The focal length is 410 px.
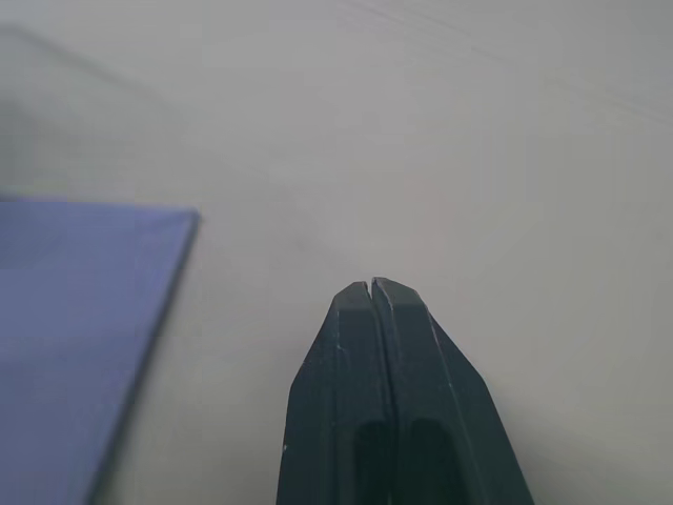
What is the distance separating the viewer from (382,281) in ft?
0.284

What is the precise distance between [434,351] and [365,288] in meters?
0.023

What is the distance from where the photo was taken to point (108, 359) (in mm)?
109

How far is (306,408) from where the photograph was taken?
62 mm

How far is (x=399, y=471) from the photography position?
60 millimetres

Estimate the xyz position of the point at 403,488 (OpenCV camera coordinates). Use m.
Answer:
(0.010, 0.035, 0.060)

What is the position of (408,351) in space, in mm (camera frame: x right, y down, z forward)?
(12, 17, 67)

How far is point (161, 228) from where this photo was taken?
0.139 meters

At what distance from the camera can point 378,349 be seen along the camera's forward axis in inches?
2.69

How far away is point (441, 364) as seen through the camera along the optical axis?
0.216ft

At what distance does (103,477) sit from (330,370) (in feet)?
0.225

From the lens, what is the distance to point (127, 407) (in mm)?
102

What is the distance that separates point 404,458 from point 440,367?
0.015 meters

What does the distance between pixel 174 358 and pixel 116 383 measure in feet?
0.049

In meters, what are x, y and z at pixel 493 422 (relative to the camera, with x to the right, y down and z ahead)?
(0.023, 0.026, 0.061)

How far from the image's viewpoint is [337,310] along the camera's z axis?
0.251ft
